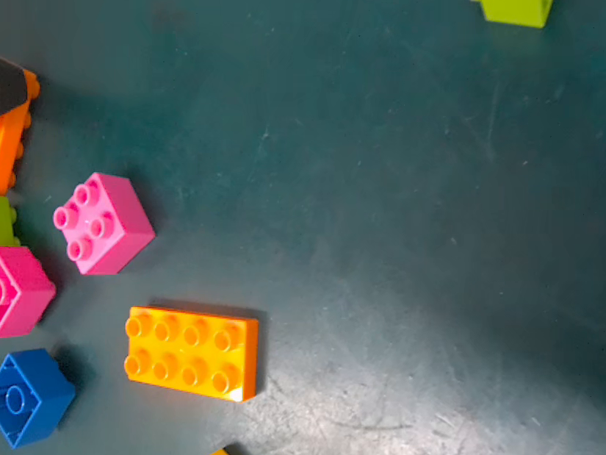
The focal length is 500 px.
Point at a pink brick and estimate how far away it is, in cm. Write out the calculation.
Position in the image: (103, 223)
Endpoints: (67, 241), (141, 206)
Size in the image = √((141 - 67)² + (241 - 206)²) = 82 px
True size ≈ 3.9 cm
Distance from the camera = focal length × true size / size in the image = 500 × 3.9 / 82 = 23.8 cm
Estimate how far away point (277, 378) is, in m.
0.210
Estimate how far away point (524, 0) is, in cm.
15.2
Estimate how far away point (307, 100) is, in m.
0.203
